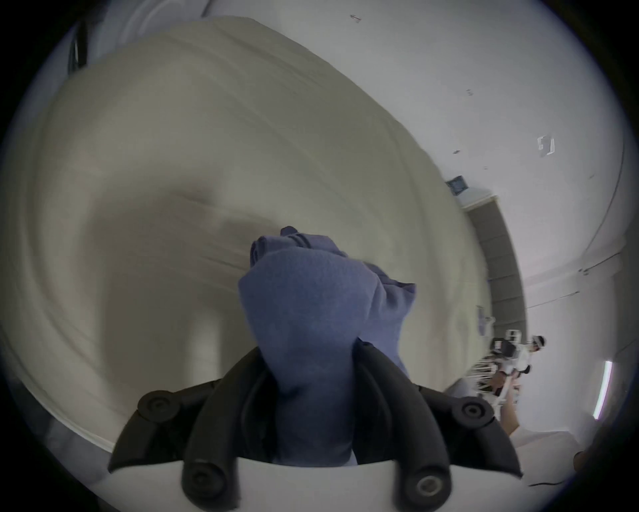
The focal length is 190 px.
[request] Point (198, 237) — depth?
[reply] Maybe 5.0 inches.
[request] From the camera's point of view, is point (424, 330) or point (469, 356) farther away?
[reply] Point (469, 356) is deeper.
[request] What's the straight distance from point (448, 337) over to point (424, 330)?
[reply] ~6.0 inches
